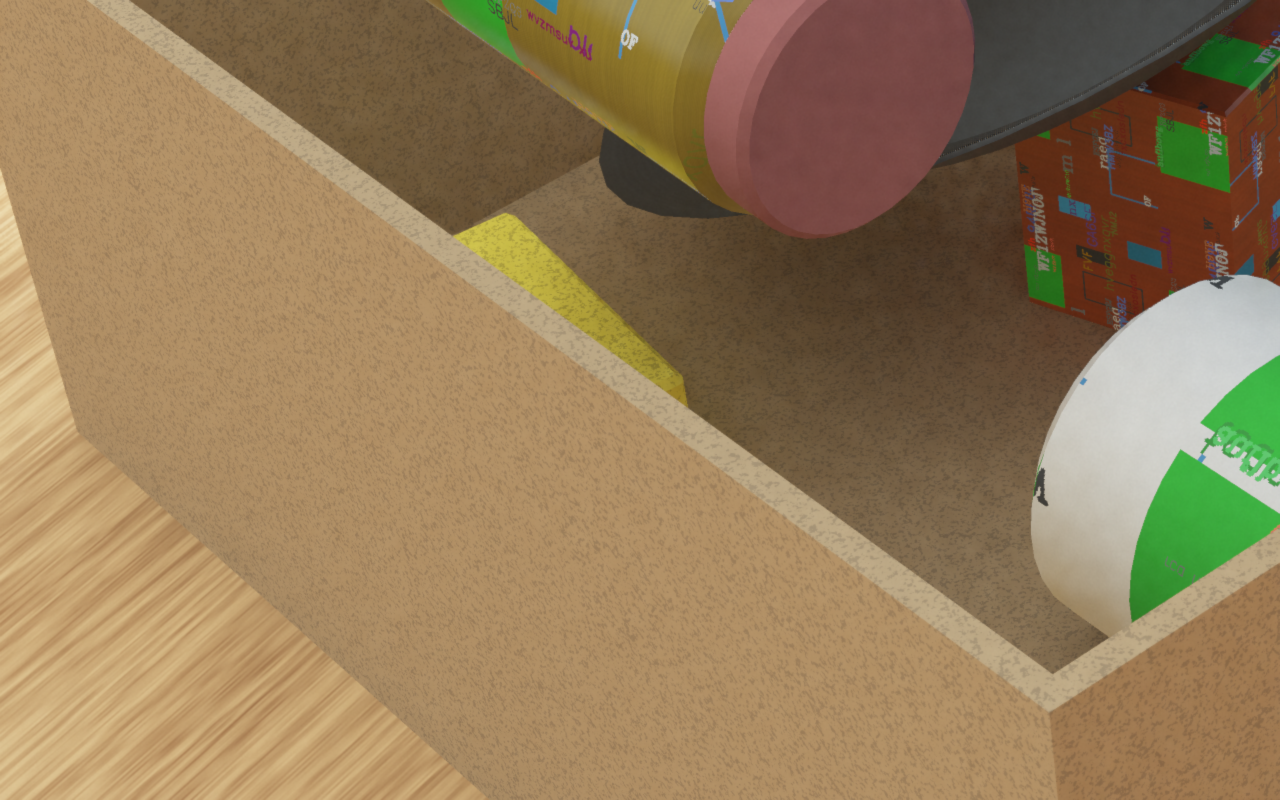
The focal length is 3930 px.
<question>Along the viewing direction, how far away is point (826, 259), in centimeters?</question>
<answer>103.2</answer>
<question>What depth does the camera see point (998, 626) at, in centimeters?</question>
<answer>91.2</answer>
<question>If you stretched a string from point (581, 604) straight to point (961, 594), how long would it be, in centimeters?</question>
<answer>15.6</answer>
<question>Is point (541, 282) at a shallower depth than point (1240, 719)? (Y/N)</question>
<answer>N</answer>
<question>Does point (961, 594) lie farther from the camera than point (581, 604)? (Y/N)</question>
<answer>Y</answer>
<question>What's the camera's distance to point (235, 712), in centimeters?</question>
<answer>93.0</answer>
